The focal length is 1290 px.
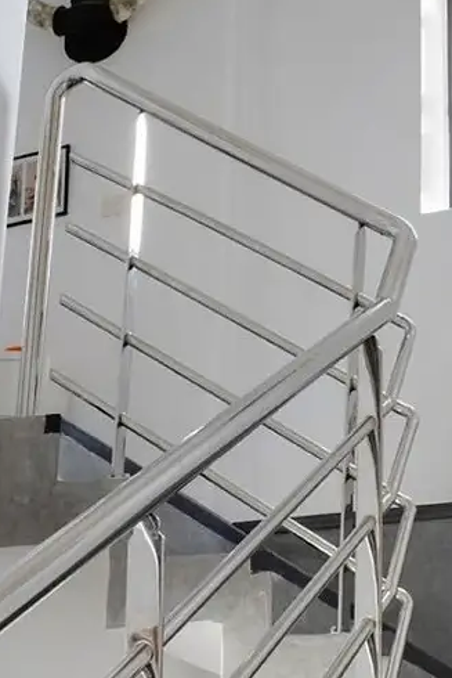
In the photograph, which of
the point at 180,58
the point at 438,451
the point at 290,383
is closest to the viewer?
the point at 290,383

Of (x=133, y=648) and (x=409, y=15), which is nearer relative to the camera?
(x=133, y=648)

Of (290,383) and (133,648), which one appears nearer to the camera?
(133,648)

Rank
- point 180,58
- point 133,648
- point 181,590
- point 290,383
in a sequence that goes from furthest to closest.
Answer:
1. point 180,58
2. point 181,590
3. point 290,383
4. point 133,648

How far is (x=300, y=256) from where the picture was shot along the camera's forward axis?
4.66m

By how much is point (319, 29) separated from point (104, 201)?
121cm

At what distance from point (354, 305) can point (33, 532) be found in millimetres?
762

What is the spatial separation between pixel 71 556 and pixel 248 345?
355 centimetres

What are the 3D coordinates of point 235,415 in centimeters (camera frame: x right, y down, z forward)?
(1, 9, 152)

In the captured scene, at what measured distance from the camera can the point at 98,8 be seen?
524cm

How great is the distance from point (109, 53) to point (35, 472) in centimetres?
311

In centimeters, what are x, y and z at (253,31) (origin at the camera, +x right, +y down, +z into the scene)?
(11, -119, 513)

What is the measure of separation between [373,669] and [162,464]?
0.93 meters

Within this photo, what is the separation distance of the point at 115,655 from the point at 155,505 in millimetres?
1672

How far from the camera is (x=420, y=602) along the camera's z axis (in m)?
3.32

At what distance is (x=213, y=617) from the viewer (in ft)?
8.13

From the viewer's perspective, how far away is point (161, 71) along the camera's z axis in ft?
16.9

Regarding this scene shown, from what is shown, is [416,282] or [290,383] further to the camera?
[416,282]

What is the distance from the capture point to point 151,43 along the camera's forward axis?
522cm

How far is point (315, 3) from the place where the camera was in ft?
16.6

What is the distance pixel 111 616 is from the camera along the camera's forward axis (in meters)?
2.54

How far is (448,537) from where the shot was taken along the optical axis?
3337 mm

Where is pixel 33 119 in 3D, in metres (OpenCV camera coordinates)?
(-0.78, -0.89, 5.38)
